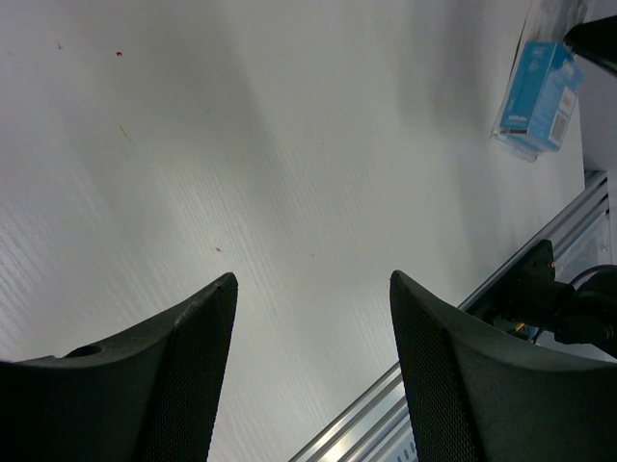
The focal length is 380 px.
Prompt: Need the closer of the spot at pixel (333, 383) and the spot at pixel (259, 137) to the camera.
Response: The spot at pixel (259, 137).

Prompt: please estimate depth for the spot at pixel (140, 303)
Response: 24.8 centimetres.

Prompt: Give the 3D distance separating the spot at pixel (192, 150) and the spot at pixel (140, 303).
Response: 10.7 centimetres.

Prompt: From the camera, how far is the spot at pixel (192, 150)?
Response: 25.3 centimetres.

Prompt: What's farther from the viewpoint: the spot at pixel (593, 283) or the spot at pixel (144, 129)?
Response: The spot at pixel (593, 283).

